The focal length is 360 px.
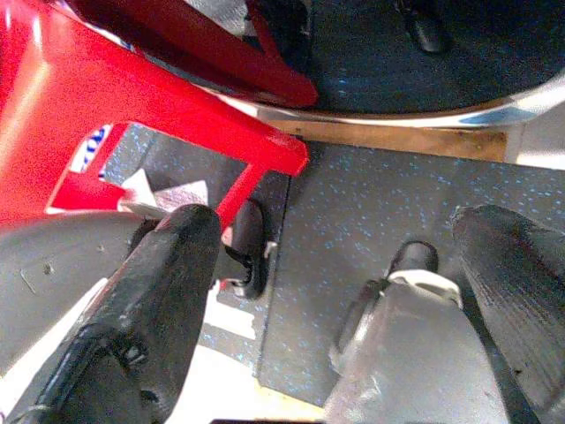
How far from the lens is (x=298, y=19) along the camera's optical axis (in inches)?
23.11

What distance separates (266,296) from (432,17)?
1.763 ft

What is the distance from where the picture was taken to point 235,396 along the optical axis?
72.7cm

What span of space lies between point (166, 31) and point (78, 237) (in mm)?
221

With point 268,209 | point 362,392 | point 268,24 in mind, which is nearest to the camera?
point 362,392

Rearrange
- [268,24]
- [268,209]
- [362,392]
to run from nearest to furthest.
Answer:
1. [362,392]
2. [268,24]
3. [268,209]

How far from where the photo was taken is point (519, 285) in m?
0.072

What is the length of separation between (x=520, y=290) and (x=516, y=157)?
2.187 ft

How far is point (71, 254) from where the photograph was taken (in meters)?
0.256

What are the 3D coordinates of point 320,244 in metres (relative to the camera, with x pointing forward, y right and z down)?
(0.640, 0.067, 0.068)

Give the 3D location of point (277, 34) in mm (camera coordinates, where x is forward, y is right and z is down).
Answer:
(564, -7, -271)

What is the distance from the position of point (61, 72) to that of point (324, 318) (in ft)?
1.759

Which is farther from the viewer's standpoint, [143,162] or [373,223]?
[143,162]

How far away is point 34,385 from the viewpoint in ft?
0.179

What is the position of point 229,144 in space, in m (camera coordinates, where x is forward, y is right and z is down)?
(0.469, -0.070, -0.081)

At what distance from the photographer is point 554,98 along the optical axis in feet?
1.498

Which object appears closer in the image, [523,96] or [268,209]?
[523,96]

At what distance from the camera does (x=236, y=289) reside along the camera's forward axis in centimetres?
65.7

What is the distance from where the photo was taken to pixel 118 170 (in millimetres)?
827

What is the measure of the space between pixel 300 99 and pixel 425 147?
9.46 inches

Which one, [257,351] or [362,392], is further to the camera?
[257,351]

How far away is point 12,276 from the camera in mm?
213

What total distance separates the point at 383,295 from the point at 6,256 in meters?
0.236
